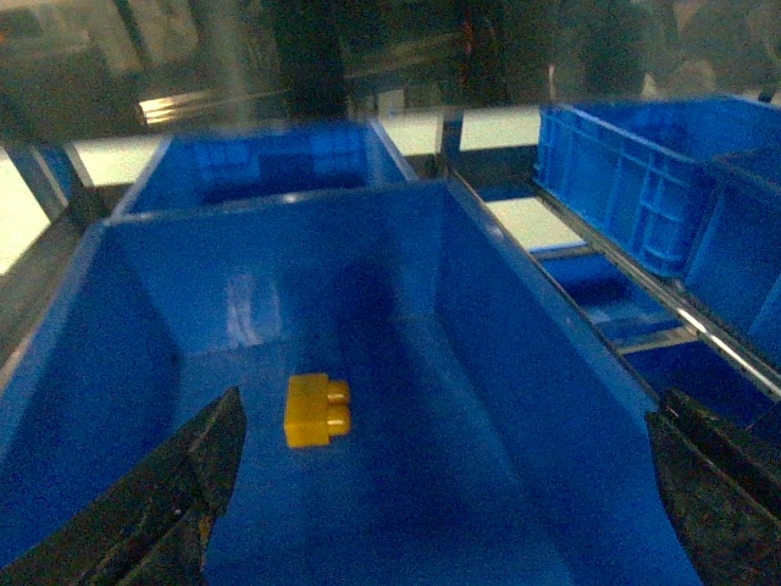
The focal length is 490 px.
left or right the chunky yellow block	left
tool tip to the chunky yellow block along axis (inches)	11
